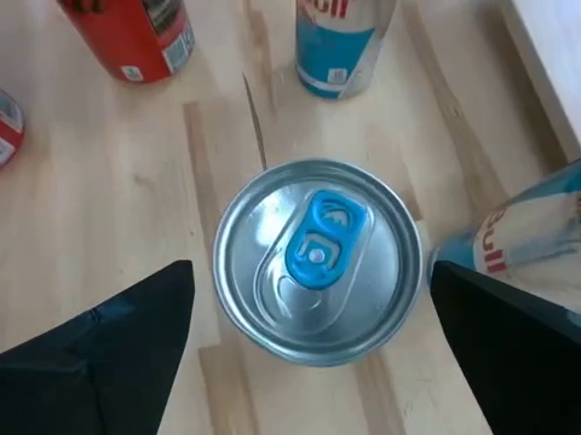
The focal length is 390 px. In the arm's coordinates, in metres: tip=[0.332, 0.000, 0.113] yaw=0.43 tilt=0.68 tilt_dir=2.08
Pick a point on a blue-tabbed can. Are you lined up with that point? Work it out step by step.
Blue-tabbed can: at (317, 261)
Where the gripper would land if it went straight down: (324, 283)
Error right in the picture ≈ -0.002 m
Error up in the picture ≈ 0.003 m
Picture right, in the arm's axes = (cos(yaw), sin(yaw)) = (cos(0.43), sin(0.43)) = (0.909, 0.417)
Picture up, in the arm's axes = (-sin(yaw), cos(yaw)) = (-0.417, 0.909)
Move = error right × picture right + error up × picture up = -0.002 × (0.909, 0.417) + 0.003 × (-0.417, 0.909) = (-0.003, 0.002) m
Goal = tip + move = (0.332, 0.000) + (-0.003, 0.002) = (0.329, 0.002) m
Length of the move = √((-0.003)² + 0.002²) = 0.004 m
Lined up (within 0.02 m)? 0.004 < 0.02, so yes
